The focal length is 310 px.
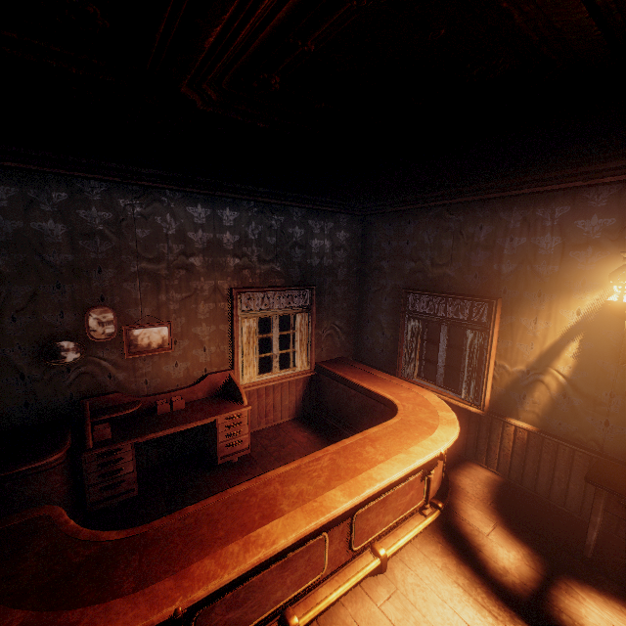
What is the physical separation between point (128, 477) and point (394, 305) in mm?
4610

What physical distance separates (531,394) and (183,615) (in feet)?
13.8

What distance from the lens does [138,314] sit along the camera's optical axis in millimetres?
4055

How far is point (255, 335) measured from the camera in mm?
5145

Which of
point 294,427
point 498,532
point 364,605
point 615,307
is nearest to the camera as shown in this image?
point 364,605

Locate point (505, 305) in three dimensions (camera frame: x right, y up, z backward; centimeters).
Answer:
(255, 10, -415)

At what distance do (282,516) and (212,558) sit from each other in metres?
0.54

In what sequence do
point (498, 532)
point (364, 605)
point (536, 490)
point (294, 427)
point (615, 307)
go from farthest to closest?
point (294, 427) > point (536, 490) > point (498, 532) > point (615, 307) > point (364, 605)

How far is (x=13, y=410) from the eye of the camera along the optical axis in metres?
3.47

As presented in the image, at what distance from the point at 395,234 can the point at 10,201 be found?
5094mm

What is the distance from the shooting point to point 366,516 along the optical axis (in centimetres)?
283

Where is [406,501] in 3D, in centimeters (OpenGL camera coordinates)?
(95, -192, -319)

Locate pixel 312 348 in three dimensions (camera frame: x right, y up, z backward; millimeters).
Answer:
(-9, -655, -5746)

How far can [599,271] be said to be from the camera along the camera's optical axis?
11.1 feet

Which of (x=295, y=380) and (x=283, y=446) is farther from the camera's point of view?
(x=295, y=380)

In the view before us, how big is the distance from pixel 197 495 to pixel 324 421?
97.8 inches

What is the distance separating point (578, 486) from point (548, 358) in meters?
1.49

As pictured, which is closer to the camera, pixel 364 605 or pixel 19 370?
pixel 364 605

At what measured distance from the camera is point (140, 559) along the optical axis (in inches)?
80.0

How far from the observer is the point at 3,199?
10.4 feet

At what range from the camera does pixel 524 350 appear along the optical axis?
4.01m

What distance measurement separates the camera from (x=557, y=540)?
11.0 feet

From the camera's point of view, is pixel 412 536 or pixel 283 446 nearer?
pixel 412 536
